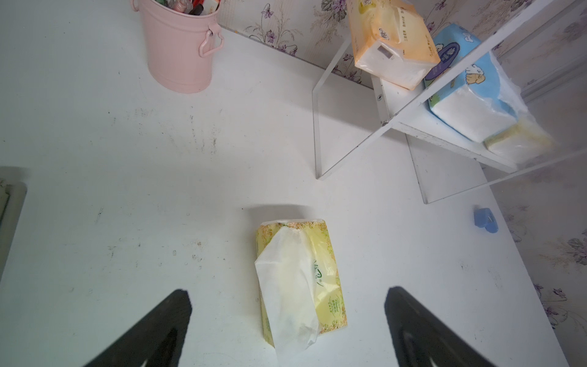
the pink cup alignment move from the gripper's centerline: Left 0.13 meters, then up 0.12 meters
fingertip plane to the pink cup: 0.23 meters
